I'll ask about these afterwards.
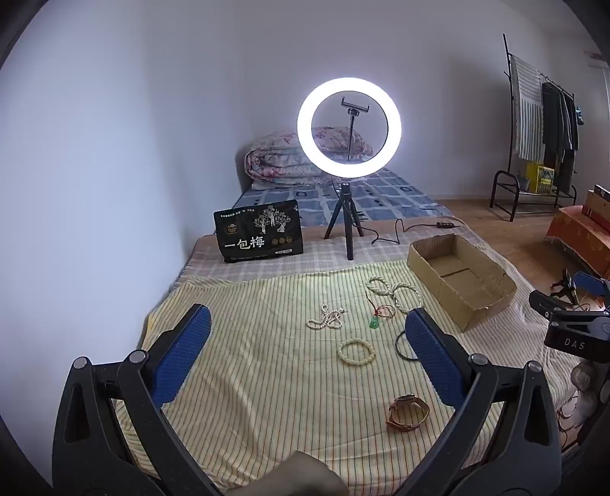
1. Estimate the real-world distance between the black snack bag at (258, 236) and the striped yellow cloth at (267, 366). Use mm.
365 millimeters.
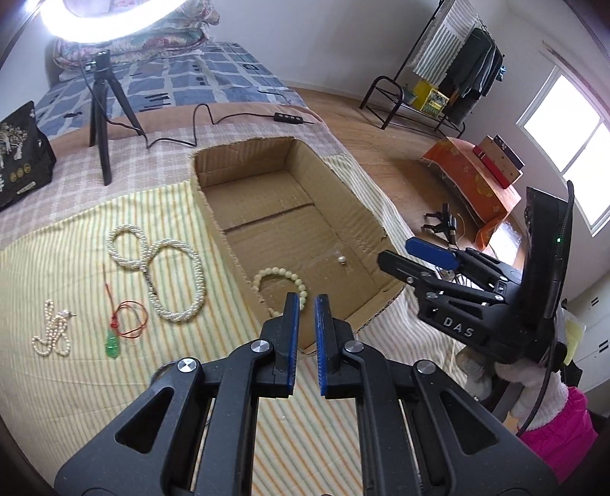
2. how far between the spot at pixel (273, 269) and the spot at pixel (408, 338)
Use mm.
199 millimeters.
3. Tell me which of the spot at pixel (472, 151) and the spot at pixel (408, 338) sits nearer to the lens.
The spot at pixel (408, 338).
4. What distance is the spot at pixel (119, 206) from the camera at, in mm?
232 millimeters.
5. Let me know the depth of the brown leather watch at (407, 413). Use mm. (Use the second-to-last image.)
248 millimeters.
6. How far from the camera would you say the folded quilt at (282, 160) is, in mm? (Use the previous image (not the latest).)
1266 millimeters.
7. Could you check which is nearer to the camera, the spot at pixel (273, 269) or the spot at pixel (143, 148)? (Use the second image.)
The spot at pixel (273, 269).
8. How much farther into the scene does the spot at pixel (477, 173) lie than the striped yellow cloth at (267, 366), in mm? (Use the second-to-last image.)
1403 millimeters.
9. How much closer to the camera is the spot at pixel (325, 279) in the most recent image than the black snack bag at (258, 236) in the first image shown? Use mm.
354 millimeters.
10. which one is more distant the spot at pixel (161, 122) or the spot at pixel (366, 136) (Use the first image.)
The spot at pixel (366, 136).
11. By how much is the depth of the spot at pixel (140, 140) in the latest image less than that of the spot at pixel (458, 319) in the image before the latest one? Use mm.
52 millimeters.
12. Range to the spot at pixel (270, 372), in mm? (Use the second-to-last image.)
340 millimeters.
